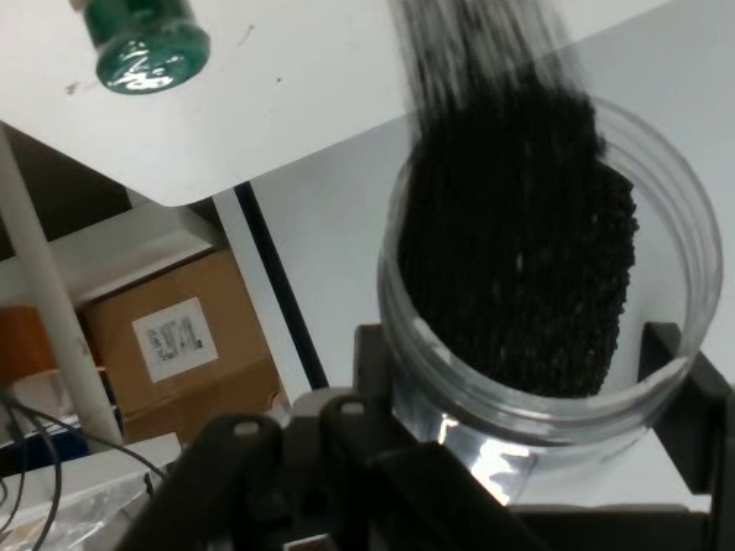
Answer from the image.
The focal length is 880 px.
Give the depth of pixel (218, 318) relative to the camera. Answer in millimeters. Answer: Roughly 1236 mm from the viewpoint.
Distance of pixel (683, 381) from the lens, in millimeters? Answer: Around 164 mm.
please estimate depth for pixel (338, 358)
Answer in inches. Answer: Roughly 41.0 in from the viewpoint.
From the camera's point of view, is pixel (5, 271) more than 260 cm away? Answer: Nope
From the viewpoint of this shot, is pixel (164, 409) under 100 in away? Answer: Yep
